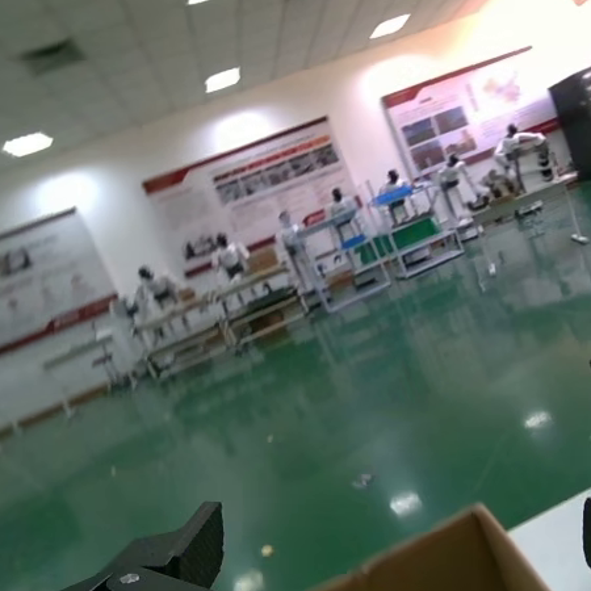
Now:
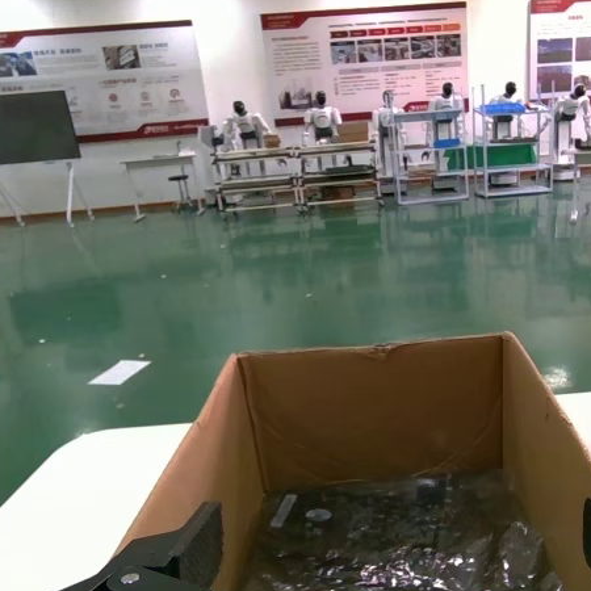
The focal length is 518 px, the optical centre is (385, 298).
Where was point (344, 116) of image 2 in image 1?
[250, 247]
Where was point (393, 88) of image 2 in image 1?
[287, 208]
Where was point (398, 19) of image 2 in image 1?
[271, 147]
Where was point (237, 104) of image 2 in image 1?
[142, 270]
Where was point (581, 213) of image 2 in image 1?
[497, 264]
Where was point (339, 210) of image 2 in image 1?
[273, 337]
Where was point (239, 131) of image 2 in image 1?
[152, 295]
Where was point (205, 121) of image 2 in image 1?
[114, 296]
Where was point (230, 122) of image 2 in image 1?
[140, 289]
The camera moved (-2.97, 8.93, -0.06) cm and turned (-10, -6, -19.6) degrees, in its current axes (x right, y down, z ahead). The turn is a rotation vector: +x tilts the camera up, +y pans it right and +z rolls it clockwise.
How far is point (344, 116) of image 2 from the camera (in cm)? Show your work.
Match in image 1: (250, 247)
Lens distortion: small
Without the rotation = (250, 247) rotated by (10, 6, 19.6) degrees = (342, 122)
Parallax in y = 122 - 116 = 6 px, too small to triangulate
Estimated depth: about 686.9 cm
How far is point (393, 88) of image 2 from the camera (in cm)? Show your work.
Match in image 1: (287, 208)
Lens distortion: small
Without the rotation = (287, 208) rotated by (10, 6, 19.6) degrees = (391, 94)
Parallax in y = 94 - 88 = 6 px, too small to triangulate
Estimated depth: about 679.6 cm
